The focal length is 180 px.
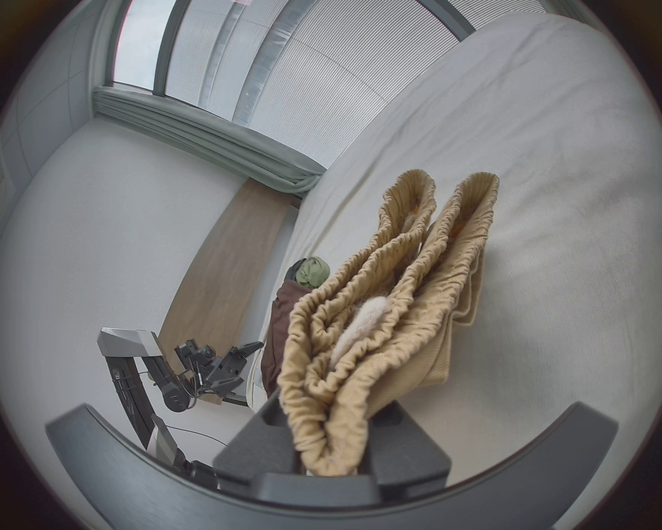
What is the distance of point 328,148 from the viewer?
115.0cm

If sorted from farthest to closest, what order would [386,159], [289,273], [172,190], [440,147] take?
[172,190], [289,273], [386,159], [440,147]

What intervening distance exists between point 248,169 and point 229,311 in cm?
99.9

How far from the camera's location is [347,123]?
0.982m

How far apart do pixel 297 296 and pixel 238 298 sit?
0.561 meters

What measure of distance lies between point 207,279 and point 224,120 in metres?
1.075

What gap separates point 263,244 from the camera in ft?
3.630

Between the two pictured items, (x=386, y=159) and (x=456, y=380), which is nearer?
(x=456, y=380)

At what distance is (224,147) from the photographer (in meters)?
1.005

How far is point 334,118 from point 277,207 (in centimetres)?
74.2

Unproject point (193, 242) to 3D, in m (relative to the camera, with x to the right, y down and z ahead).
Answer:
(-0.818, -0.136, 0.896)

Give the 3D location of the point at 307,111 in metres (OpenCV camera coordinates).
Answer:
(-0.154, -1.003, 0.936)

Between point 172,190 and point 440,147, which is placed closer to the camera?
point 440,147

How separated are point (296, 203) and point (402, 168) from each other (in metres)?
1.152

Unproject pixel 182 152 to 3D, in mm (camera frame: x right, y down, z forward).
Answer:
(-1207, -916, 1030)

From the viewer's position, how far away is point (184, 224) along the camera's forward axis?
90.1 centimetres

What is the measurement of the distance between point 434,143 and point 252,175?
1.246 metres

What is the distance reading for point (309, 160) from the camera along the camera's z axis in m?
1.196

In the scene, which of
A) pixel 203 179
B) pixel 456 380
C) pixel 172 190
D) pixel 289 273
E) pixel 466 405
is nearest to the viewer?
pixel 466 405

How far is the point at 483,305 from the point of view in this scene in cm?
15.6

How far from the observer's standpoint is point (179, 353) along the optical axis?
0.291 metres

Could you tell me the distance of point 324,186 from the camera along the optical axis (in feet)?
3.330

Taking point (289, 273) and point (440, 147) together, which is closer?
point (440, 147)
